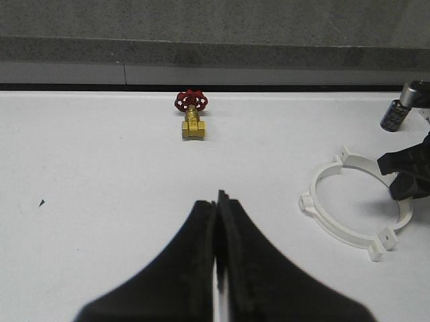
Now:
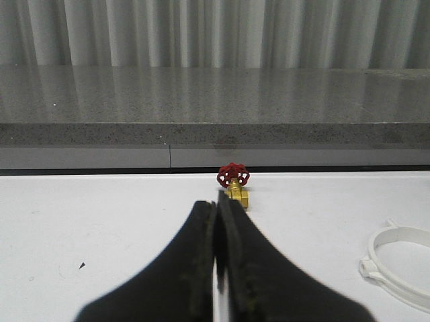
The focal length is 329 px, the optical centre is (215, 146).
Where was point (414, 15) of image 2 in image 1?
out of view
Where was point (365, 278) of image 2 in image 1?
[302, 210]
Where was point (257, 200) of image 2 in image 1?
[214, 127]
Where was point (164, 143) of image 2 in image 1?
[117, 61]
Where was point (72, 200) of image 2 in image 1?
[22, 125]
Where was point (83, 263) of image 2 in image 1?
[43, 201]
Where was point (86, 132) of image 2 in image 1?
[25, 47]
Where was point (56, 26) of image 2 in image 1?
out of view
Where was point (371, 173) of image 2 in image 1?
[327, 94]
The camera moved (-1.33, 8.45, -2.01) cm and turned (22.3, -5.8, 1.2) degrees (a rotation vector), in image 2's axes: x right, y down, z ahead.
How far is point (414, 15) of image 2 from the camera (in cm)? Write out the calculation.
Same point in image 1: out of view, so can't triangulate
Depth ≈ 102.0 cm
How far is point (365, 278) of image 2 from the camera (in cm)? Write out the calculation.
Same point in image 1: (302, 210)
Lens distortion: small
With the camera's turn undone = (302, 210) rotated by (-22.3, 5.8, -1.2) degrees = (362, 365)
Parallax in y = 365 - 278 = 87 px
Pixels from centre = 365 - 146 = 219 px
Depth = (focal length * move down - pixels from centre * move ahead) / parallax = (329 * 8.45 - 219 * (-2.01)) / 87 = (2780.05 - (-440.19)) / 87 = 3220.24 / 87 = 37.0 cm
